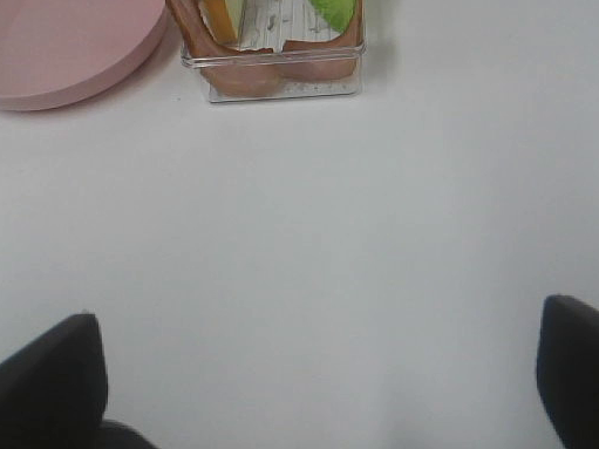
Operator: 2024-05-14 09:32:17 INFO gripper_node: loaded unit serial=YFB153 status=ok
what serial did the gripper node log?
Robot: YFB153
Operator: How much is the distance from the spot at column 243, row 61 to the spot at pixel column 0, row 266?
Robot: 21.3 centimetres
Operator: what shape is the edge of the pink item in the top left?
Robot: Its visible edge is curved, like part of a circle.
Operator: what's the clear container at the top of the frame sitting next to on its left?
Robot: It's next to a pink, round-edged dish on its left.
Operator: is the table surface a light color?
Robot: Yes, the surface is a pale white or light grey.
